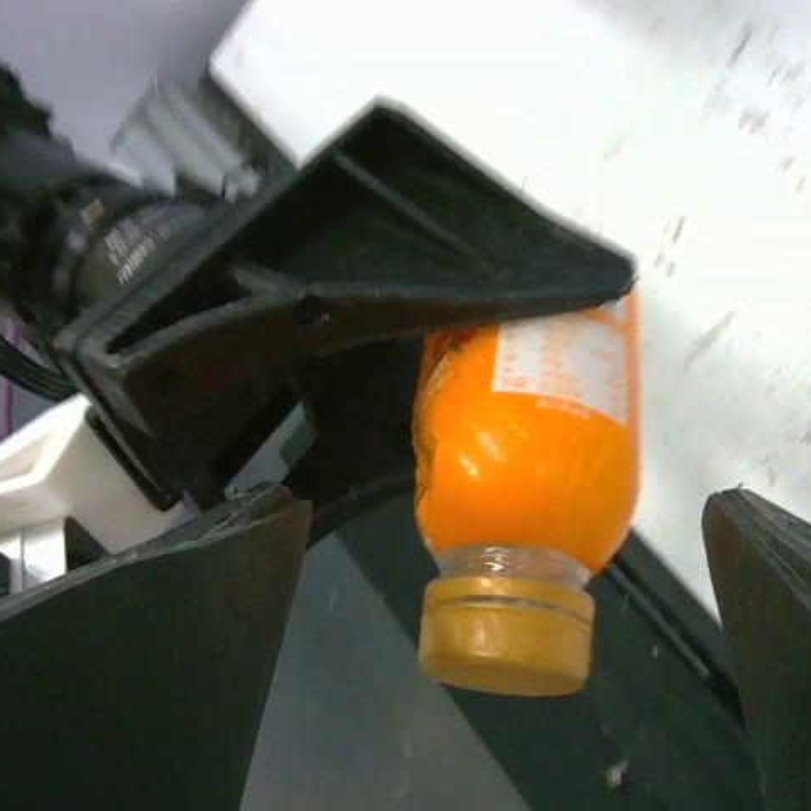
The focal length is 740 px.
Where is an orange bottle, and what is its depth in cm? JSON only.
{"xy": [524, 409], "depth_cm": 16.6}
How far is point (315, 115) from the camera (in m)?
0.61
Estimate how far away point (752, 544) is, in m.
0.12
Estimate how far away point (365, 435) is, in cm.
23.5
